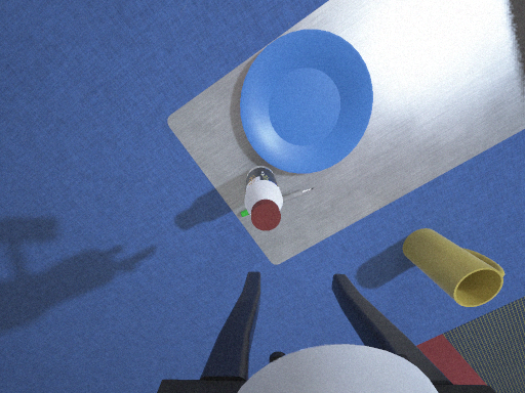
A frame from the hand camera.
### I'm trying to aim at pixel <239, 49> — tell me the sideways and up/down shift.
4.9 centimetres left / 19.2 centimetres up.

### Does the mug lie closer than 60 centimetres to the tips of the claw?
Yep.

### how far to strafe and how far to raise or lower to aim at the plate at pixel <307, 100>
4.6 centimetres right / 13.0 centimetres up.

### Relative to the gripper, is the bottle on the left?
Yep.

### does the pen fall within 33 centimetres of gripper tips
Yep.

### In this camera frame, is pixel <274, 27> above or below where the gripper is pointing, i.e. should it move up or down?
Up.

